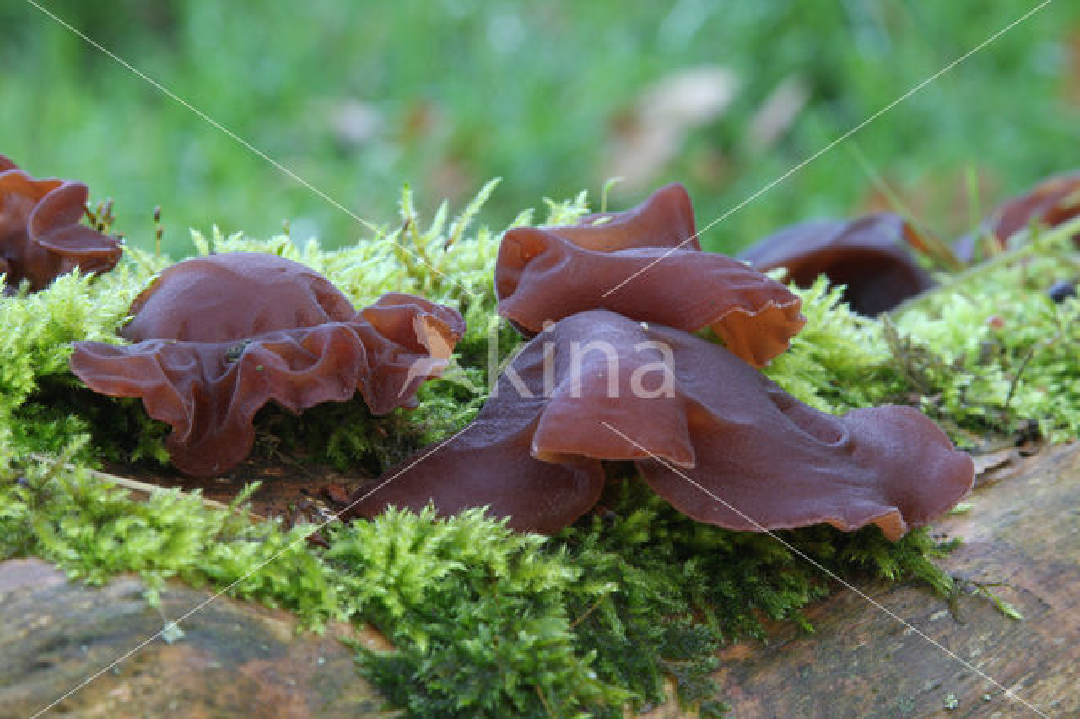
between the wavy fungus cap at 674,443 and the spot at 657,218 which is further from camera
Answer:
the spot at 657,218
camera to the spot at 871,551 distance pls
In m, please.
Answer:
0.207 m
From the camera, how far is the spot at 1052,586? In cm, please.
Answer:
21.3 cm
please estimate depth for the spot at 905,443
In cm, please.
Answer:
20.5 cm
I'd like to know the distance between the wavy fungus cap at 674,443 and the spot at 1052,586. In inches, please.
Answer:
2.6 in
